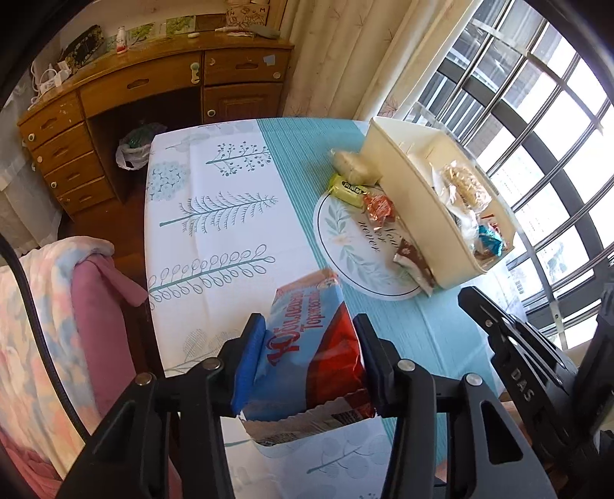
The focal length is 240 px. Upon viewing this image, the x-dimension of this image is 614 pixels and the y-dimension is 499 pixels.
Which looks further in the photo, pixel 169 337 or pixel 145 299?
pixel 145 299

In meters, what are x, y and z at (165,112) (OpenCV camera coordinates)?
(-0.704, -0.746, 0.860)

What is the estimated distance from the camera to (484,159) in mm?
469

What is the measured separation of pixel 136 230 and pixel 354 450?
116.6 cm

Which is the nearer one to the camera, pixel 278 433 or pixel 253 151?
pixel 278 433

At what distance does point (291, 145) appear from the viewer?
0.387 metres

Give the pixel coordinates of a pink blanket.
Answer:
(58, 307)

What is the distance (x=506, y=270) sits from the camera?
15.98 inches

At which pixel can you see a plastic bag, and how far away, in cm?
[134, 148], 84.3 cm

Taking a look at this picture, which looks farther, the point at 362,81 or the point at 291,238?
the point at 362,81

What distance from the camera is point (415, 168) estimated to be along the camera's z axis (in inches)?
11.76

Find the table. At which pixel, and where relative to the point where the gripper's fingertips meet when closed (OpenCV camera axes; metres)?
[215, 238], offset (-0.110, -0.062, 0.144)

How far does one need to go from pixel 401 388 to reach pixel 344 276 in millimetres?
230

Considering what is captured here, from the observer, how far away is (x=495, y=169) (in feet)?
1.436

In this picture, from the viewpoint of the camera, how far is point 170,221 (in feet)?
0.882

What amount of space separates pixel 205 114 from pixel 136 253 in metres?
0.673

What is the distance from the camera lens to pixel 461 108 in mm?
461

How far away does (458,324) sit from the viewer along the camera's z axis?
0.998 feet

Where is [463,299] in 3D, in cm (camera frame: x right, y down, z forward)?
(12.4, 3.0, 15.4)

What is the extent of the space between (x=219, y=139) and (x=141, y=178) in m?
1.033
